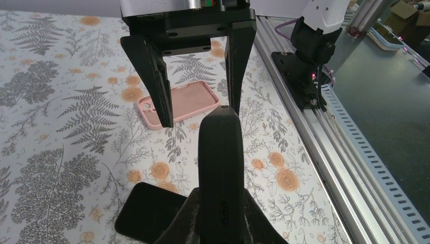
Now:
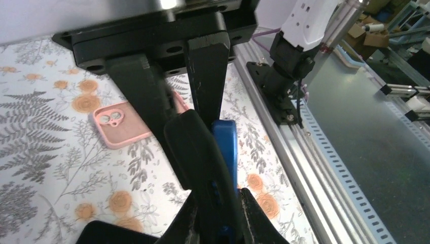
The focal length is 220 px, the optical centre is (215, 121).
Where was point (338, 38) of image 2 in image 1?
[371, 21]
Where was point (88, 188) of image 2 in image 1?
[136, 159]
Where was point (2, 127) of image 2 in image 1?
[74, 113]
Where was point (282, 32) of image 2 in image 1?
[303, 17]
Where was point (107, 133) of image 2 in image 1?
[148, 117]
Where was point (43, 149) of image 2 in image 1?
[102, 130]
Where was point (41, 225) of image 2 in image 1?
[104, 184]
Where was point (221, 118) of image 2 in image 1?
[245, 103]
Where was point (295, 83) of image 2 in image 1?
[319, 68]
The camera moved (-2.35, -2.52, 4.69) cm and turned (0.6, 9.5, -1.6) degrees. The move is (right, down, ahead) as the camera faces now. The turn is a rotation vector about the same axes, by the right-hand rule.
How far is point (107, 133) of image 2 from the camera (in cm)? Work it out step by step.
Match in image 1: (148, 117)
Lens distortion: small
With the camera's turn undone = (148, 117) rotated by (-0.6, -9.5, 1.6) degrees = (106, 117)
Disparity in y = 117 - 133 = -16 px
Pixels from centre = 117 - 121 = -4 px
Depth = (focal length · move down - pixels from centre · move ahead) / disparity = (220 · (-2.52) - (-4) · 4.69) / (-16) = (-554.4 - (-18.76)) / (-16) = -535.64 / (-16) = 33.5 cm
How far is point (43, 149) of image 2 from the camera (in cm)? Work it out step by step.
Match in image 1: (102, 130)
Lens distortion: small
With the camera's turn undone = (102, 130) rotated by (-0.6, -9.5, 1.6) degrees = (51, 129)
Disparity in y = 129 - 149 = -20 px
Pixels from centre = 129 - 121 = 8 px
Depth = (focal length · move down - pixels from centre · move ahead) / disparity = (220 · (-2.52) - 8 · 4.69) / (-20) = (-554.4 - 37.52) / (-20) = -591.92 / (-20) = 29.6 cm
